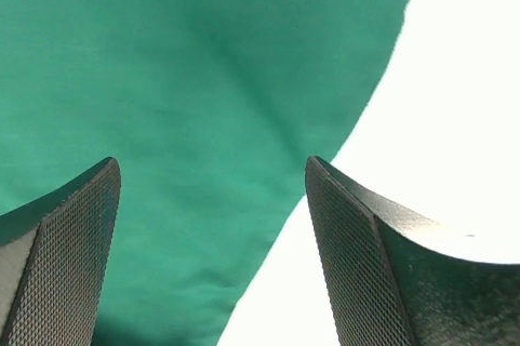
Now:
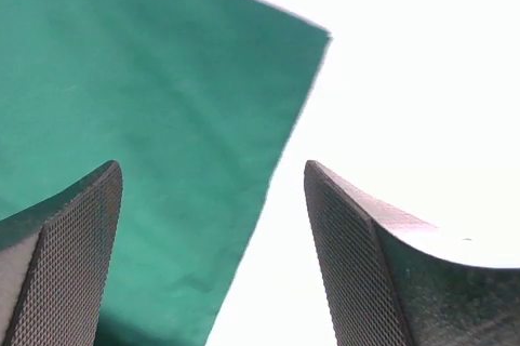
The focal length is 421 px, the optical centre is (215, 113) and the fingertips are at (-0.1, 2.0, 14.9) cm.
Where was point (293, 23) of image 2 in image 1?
out of view
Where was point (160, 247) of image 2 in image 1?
[176, 238]
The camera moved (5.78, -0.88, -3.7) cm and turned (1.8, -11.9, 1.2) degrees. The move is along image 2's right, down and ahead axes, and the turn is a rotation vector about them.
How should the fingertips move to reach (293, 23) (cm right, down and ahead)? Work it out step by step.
Same point in image 1: out of view, so can't triangulate
Depth by eye ≈ 18.4 cm
Right of the camera = (x - centre x) · depth / focal length = (293 - 215) · 18.4 / 421 = 3.4 cm
Down from the camera = (y - centre y) · depth / focal length = (23 - 113) · 18.4 / 421 = -3.9 cm
Offset = (right, down, depth) - fingertips = (3.4, -3.9, 18.4) - (-0.1, 2.0, 14.9) = (3.5, -5.9, 3.5) cm
Between the fingers? no
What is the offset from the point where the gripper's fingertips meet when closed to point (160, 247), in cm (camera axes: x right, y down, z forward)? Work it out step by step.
Same point in image 1: (176, 238)
Lens distortion: small
With the camera's turn undone = (176, 238) rotated by (-1.8, 11.9, -1.2) degrees = (267, 253)
Parallax in x = 267 - 160 = 107 px
Pixels from centre = 267 - 215 = 52 px
Depth = (focal length · move right - pixels from centre · move ahead) / parallax = (421 · 5.78 - 52 · (-3.7)) / 107 = (2433.38 - (-192.4)) / 107 = 2625.78 / 107 = 24.5 cm
Right of the camera = (x - centre x) · depth / focal length = (160 - 215) · 24.5 / 421 = -3.2 cm
Down from the camera = (y - centre y) · depth / focal length = (247 - 113) · 24.5 / 421 = 7.8 cm
Offset = (right, down, depth) - fingertips = (-3.2, 7.8, 24.5) - (-0.1, 2.0, 14.9) = (-3.1, 5.8, 9.6) cm
Between the fingers? no
